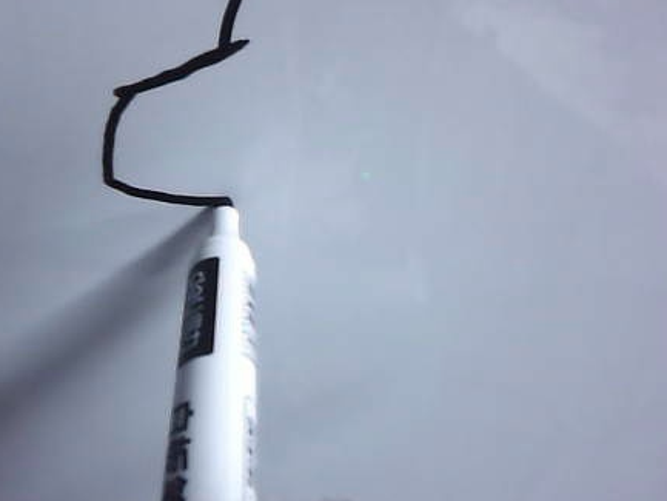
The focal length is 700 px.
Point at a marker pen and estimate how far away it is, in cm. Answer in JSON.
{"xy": [208, 489], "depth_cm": 10.0}
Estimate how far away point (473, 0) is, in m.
0.151
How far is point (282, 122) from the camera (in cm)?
16.6
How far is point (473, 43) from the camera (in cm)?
15.5
